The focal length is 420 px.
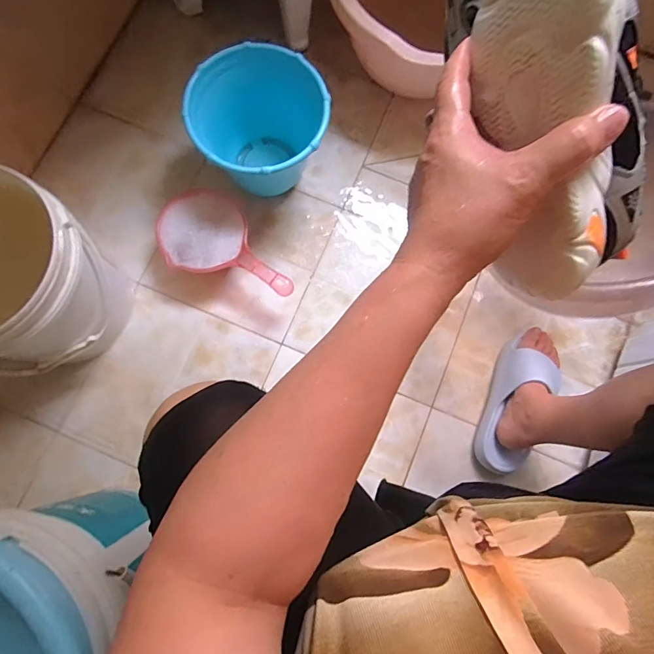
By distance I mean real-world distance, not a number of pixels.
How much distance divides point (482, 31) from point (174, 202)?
636 mm

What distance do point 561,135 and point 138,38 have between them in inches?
40.03

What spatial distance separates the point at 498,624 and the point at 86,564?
15.97 inches

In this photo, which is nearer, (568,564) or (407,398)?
(568,564)

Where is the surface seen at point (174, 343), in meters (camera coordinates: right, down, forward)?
(-0.282, 0.031, 0.778)

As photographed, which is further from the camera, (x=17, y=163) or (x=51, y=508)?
(x=17, y=163)

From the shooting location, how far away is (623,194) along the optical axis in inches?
8.76

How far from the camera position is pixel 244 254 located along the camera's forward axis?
0.737 metres

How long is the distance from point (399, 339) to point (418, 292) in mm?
26

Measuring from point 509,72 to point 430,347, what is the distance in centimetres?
62.0

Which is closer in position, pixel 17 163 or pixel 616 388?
pixel 616 388

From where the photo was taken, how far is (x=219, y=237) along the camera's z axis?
2.455 feet

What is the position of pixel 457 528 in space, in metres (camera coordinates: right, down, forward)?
(0.086, 0.133, 0.276)

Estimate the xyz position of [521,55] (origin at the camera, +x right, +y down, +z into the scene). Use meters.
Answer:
(0.103, -0.144, 0.221)

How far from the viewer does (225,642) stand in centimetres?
18.0

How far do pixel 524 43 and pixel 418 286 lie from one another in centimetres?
13.9

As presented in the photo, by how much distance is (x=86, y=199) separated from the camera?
83.3 centimetres

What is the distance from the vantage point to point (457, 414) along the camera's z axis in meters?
0.761

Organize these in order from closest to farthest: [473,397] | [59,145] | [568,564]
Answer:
[568,564], [473,397], [59,145]

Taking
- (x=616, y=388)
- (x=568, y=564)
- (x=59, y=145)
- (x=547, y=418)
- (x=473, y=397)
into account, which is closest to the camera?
(x=568, y=564)

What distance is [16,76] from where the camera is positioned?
75.5cm

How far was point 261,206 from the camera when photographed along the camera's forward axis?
0.842m

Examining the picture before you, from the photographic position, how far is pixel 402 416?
761mm
